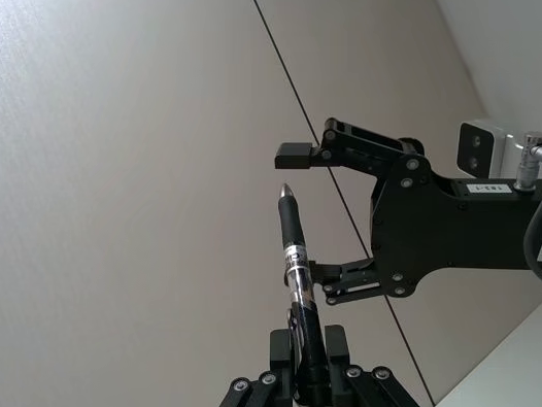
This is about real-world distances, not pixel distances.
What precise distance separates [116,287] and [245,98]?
0.956ft

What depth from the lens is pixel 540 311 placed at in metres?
0.684

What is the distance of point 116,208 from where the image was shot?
0.446 meters

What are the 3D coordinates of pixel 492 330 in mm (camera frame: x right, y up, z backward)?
(362, -208, -641)

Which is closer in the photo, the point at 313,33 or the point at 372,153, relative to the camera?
the point at 372,153

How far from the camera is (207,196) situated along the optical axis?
0.492 m

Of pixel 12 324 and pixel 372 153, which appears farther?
pixel 12 324

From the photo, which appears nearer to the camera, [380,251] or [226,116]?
[380,251]

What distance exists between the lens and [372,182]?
1.993ft

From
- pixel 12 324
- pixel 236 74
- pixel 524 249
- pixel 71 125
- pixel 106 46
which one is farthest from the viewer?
pixel 236 74

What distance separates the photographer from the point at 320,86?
618 millimetres

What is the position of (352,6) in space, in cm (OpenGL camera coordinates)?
(14.3, 34.2, -69.8)

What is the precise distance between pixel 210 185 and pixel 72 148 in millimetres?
154

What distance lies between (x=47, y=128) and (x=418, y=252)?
39.8cm

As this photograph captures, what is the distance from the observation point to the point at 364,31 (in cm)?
69.5

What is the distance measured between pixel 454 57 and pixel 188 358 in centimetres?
74.1

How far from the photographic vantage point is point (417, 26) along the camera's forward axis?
76.7 centimetres

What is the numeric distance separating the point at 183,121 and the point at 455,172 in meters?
0.478

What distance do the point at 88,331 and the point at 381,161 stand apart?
33.6 centimetres

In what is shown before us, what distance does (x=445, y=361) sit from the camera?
582mm

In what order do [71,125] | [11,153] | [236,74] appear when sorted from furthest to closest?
[236,74]
[71,125]
[11,153]

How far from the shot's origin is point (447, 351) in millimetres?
589

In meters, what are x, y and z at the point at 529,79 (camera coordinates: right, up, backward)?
(0.465, 0.223, -0.703)
